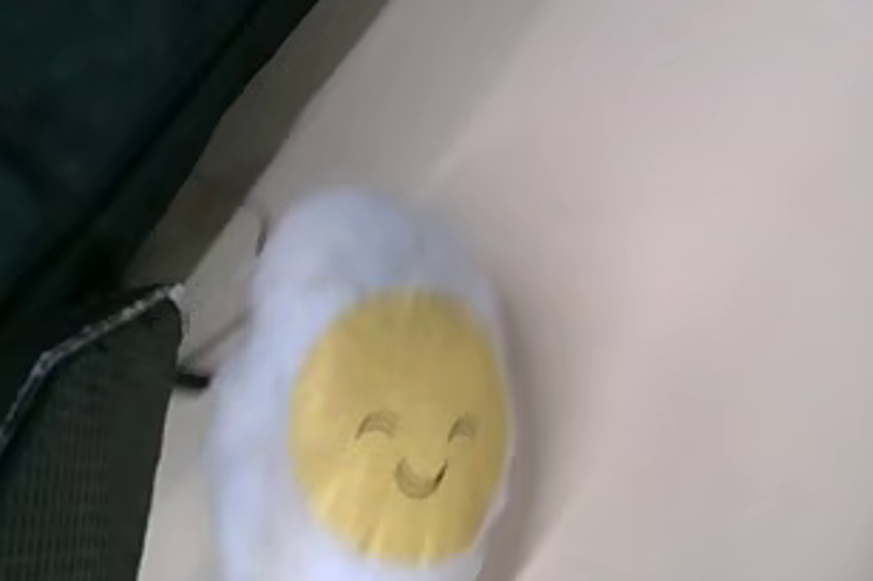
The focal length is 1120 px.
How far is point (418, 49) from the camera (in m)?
0.26
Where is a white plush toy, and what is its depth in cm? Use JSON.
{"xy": [361, 398], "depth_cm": 18.8}
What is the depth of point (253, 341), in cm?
20.1
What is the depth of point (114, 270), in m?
0.22
